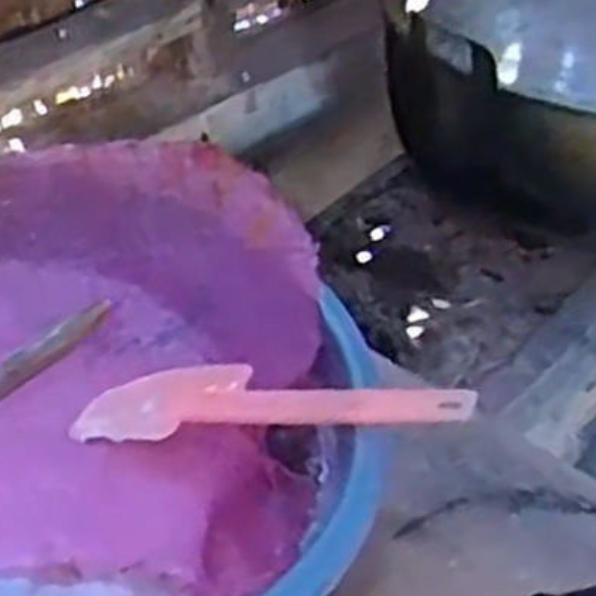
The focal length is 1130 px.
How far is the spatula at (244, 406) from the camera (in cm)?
60.8
